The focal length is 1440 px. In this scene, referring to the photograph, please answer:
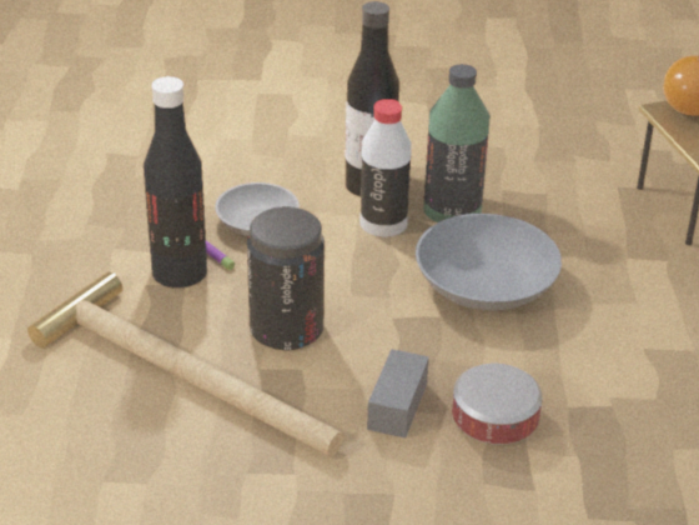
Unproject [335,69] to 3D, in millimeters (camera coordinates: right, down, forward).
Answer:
(-19, -257, 1924)

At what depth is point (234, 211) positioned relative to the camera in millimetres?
1647

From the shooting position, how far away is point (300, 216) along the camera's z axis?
4.678ft

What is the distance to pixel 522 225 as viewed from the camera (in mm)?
1585

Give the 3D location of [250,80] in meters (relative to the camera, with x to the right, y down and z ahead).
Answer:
(-0.130, -0.238, 1.896)

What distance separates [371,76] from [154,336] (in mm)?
385

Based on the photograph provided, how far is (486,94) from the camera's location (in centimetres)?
188.1

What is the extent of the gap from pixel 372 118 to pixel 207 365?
0.373 m

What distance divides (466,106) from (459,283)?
7.54 inches

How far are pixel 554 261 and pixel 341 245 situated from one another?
0.240m

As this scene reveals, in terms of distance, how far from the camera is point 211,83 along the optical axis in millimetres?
1889

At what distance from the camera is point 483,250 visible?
1594mm

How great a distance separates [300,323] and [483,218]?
0.273 metres

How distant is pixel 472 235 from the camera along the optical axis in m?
1.596

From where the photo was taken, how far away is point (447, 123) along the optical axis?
157.0cm

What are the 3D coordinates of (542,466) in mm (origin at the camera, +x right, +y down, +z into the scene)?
(180, 190, 1341)

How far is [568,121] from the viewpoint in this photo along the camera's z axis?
1831 millimetres
